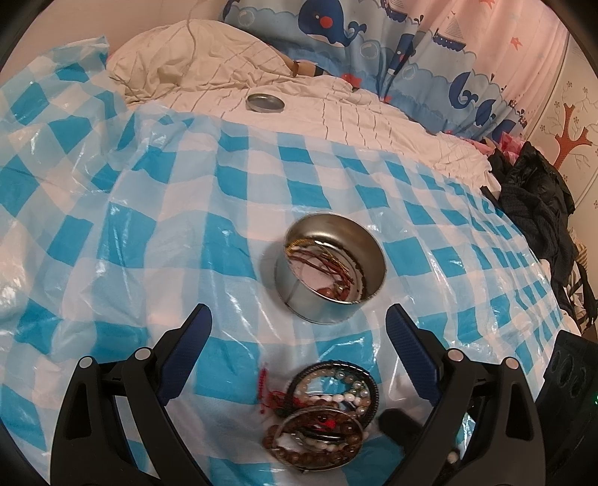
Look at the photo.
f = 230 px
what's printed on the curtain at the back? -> It has cartoon whales, sailboats and stars on it.
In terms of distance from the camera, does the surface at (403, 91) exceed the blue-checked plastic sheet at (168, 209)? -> yes
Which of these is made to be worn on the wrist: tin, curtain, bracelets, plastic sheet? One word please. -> Bracelets
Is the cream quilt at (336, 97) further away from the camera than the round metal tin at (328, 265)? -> yes
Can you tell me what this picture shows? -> A black two-fingered gripper is over a plastic sheet spread on a bed, with an open metal tin and a pile of bracelets in front of it.
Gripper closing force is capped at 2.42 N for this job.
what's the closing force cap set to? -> 2.42 N
